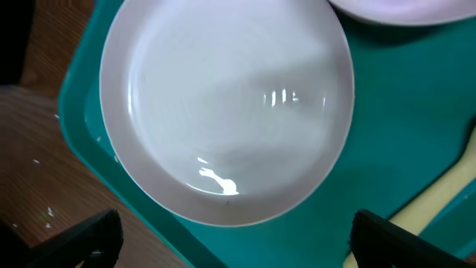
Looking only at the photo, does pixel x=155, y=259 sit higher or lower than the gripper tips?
lower
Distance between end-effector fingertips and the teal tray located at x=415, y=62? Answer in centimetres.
14.1 centimetres
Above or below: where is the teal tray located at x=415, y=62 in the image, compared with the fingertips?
above
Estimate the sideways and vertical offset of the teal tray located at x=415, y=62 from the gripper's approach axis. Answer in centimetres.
right: 10.7 centimetres and up: 5.0 centimetres
